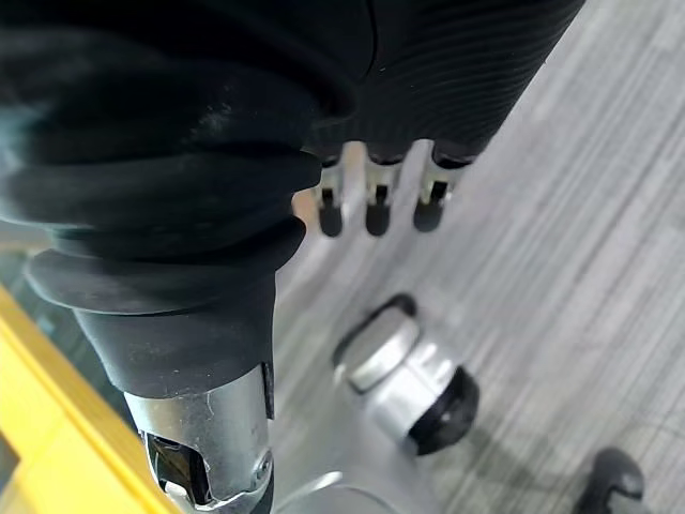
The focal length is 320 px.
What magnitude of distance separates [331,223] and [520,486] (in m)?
0.604

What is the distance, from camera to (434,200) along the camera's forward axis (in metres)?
0.169

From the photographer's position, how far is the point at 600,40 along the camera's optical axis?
554 millimetres

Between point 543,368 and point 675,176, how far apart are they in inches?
15.30

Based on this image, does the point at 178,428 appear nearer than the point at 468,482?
Yes

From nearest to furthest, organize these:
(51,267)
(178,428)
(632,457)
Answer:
(51,267) → (178,428) → (632,457)

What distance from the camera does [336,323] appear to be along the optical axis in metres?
0.599

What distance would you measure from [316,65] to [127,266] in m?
0.052

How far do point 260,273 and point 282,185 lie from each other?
0.021 m

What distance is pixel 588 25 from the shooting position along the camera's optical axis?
0.559 metres

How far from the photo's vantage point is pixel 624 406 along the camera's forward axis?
20.33 inches

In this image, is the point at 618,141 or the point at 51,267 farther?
the point at 618,141

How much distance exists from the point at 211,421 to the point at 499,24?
0.116 meters

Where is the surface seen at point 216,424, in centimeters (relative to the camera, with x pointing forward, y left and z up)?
(8.7, 3.1, -4.1)

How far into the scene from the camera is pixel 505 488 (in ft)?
1.745

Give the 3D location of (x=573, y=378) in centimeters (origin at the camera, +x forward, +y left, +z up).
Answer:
(53.2, -39.7, -17.9)

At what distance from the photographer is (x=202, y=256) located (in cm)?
6.6

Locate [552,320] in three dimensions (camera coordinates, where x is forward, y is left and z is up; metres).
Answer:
(0.542, -0.369, -0.084)

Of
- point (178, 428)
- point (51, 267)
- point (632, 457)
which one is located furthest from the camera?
point (632, 457)

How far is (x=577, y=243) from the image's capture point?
0.543 metres

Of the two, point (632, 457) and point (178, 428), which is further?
point (632, 457)

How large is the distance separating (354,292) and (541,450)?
1.317ft

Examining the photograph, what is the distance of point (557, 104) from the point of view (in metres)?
0.559
